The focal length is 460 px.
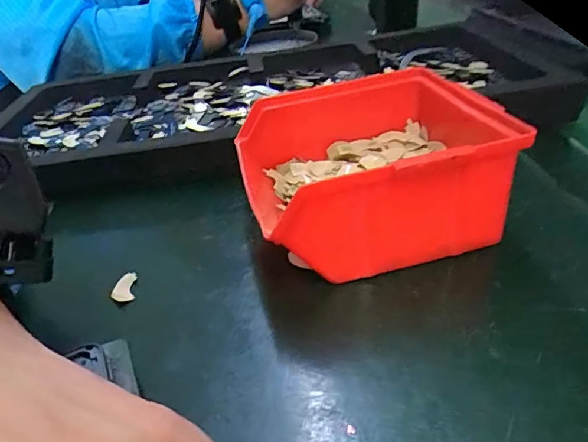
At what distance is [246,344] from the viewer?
217 millimetres

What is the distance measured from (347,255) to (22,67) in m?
0.47

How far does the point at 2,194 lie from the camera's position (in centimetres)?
14.3

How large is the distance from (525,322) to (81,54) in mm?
510

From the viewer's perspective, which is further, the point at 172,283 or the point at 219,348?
the point at 172,283

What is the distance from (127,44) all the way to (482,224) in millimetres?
441

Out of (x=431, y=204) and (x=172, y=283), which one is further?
(x=172, y=283)

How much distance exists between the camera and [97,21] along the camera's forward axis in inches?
19.98

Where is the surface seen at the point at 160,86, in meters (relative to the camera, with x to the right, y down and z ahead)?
(-0.140, -0.141, 0.485)

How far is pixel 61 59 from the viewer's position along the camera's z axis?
50.0cm

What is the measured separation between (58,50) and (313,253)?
429mm

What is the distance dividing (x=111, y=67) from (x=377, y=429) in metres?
0.48

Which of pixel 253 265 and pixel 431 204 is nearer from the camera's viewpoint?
pixel 431 204

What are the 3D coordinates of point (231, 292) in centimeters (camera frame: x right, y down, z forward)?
(-3.3, 3.8, 24.2)

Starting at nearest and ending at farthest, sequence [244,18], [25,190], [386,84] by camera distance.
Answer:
[25,190], [386,84], [244,18]

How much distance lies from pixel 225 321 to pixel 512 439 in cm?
13.1

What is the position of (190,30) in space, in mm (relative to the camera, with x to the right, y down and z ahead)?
(-118, -217, 527)

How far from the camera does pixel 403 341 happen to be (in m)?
0.21

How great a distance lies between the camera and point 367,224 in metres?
0.22

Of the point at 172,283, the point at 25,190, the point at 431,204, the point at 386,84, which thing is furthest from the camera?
the point at 386,84

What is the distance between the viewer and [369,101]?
30.6 cm

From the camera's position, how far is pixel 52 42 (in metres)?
0.49

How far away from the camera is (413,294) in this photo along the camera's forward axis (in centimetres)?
22.8
